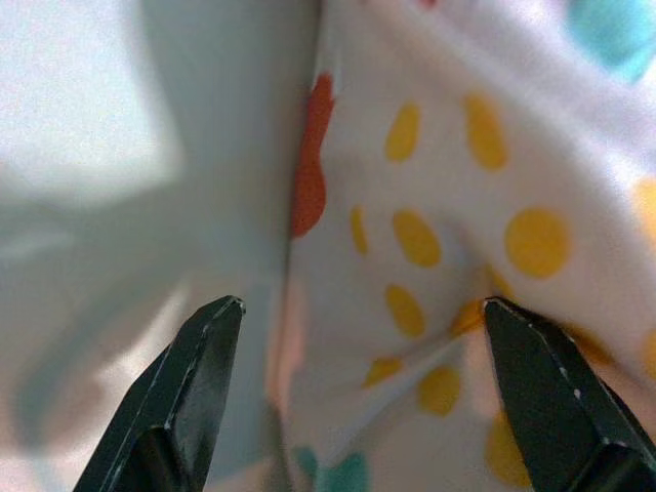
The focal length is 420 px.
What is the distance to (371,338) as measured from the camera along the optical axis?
0.429 feet

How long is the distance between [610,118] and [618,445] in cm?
5.4

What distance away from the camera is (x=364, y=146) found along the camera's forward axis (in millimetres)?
124

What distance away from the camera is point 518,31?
7.7cm

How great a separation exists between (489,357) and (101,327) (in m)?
0.113

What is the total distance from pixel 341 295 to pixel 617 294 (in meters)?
0.081

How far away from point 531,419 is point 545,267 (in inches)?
1.23

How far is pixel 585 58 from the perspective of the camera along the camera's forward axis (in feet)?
0.238

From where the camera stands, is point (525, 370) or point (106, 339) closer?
point (525, 370)

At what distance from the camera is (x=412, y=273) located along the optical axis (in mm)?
116

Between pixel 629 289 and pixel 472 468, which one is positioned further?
pixel 472 468

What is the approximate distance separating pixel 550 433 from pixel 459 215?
4.8 cm

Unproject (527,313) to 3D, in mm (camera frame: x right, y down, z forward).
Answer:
(43, 15, 92)

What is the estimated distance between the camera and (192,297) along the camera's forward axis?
15.3 cm

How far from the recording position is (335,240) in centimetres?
14.3

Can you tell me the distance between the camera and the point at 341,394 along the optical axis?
0.141 metres

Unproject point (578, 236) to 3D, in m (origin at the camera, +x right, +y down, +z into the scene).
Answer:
(0.046, -0.002, 0.078)

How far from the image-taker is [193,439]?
0.076 meters

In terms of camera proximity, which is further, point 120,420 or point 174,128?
point 174,128

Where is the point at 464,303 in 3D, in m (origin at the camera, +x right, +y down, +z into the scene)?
(0.034, 0.015, 0.108)

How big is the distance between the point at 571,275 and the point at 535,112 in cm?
3.2
